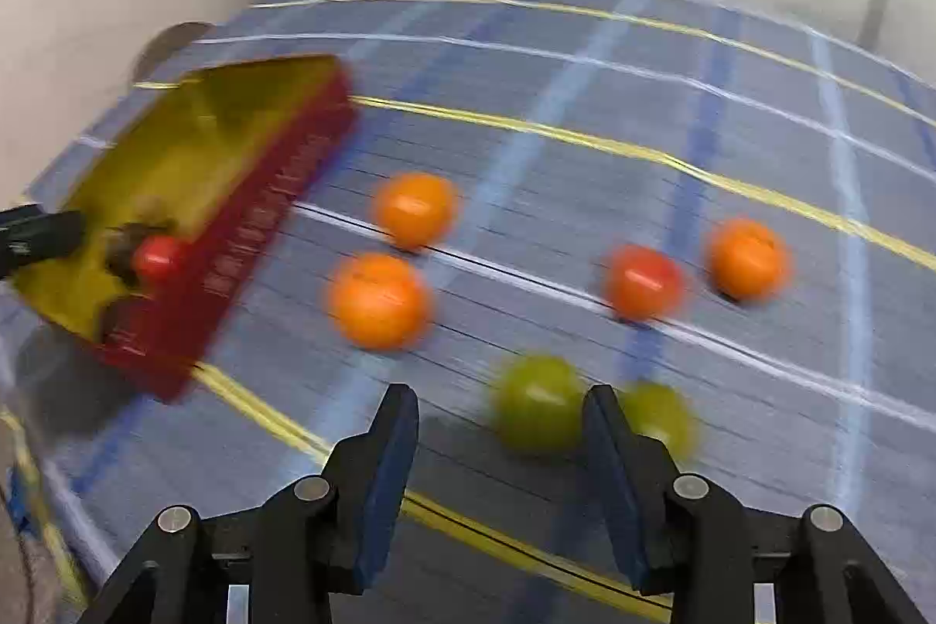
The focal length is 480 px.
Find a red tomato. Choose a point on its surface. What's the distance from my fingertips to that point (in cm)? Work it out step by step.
Where the fingertips would meet: pixel (501, 406), depth ≈ 12.9 cm
Red tomato: pixel (645, 284), depth ≈ 18.1 cm
Ahead = object depth − fingertip depth = 18.1 − 12.9 = 5.2 cm
Right of the fingertips ≈ 5.7 cm
Down from the fingertips ≈ -3.3 cm
Total distance = √(ahead² + right² + down²) = √(5.2² + 5.7² + (-3.3)²) = 8.4 cm
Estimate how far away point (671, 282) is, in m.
0.180
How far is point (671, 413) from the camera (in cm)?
14.1
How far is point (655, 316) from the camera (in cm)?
18.4
